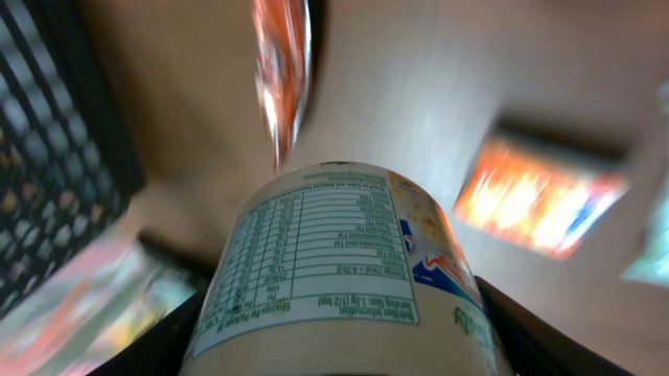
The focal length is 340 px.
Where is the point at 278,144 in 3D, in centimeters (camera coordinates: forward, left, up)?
(25.9, 4.0, 3.2)

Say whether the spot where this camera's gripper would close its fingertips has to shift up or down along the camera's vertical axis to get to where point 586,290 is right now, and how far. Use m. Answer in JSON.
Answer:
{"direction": "down", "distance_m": 0.038}

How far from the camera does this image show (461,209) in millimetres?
247

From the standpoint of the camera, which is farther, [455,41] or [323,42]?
[323,42]

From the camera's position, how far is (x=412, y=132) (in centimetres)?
23.8

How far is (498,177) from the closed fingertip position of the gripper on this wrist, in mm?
161

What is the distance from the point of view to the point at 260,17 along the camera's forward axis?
0.686ft

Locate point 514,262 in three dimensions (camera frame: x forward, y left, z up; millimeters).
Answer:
(252, -137, -57)

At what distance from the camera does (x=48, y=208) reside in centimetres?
36.3

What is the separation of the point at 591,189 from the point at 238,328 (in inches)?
8.14

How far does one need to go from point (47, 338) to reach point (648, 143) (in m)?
1.228

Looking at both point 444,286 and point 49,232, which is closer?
point 444,286

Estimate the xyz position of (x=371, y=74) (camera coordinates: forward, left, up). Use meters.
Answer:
(0.230, -0.027, 0.076)

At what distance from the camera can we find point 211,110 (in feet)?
1.072

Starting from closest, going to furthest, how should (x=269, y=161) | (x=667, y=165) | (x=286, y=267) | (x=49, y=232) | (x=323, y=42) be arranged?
(x=286, y=267), (x=667, y=165), (x=323, y=42), (x=269, y=161), (x=49, y=232)

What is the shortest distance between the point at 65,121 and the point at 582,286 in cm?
48.7

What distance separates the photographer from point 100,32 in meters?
0.345

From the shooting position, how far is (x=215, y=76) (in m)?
0.302

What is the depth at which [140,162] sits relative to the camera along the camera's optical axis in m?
0.451

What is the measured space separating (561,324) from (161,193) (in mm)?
473

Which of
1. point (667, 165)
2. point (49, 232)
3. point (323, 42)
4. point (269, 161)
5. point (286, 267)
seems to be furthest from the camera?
point (49, 232)

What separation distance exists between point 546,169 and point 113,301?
1.094 m

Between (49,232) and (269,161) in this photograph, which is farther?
(49,232)

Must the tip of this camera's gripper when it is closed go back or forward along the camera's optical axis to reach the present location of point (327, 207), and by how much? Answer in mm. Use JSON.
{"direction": "back", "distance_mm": 18}

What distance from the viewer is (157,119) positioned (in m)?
0.381

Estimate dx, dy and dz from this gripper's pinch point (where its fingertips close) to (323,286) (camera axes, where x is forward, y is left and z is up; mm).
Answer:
(-34, 1, 17)
